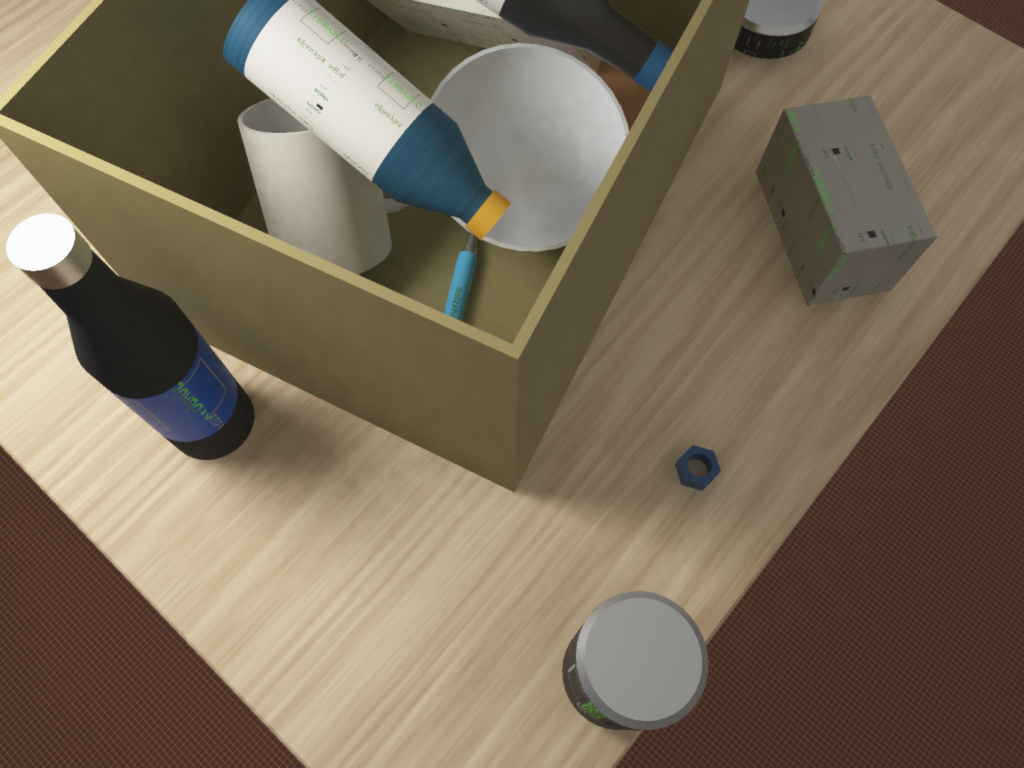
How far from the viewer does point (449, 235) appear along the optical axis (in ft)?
2.093

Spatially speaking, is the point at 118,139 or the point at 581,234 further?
the point at 118,139

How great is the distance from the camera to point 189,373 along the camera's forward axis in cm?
47.1

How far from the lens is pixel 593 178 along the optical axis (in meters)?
0.604

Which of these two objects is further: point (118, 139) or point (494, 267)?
point (494, 267)

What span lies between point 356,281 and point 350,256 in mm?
203

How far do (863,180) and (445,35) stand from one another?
361 mm

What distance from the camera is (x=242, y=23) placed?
45.2cm

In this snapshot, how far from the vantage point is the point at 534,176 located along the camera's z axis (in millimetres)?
610

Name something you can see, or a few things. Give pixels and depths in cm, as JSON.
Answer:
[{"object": "bottle", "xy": [361, 108], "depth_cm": 46.3}, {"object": "can", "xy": [636, 663], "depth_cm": 40.2}]

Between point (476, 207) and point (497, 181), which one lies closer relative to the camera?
point (476, 207)

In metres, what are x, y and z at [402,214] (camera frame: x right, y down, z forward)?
(-0.087, -0.134, 0.645)

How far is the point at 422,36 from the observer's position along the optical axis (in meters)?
0.718

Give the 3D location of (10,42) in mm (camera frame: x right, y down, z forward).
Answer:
(-441, -301, 717)

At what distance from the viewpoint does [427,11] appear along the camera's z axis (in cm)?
63.3

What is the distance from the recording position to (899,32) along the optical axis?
726 mm

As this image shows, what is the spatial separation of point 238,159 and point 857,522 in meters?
1.211

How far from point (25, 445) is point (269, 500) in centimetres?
18.0
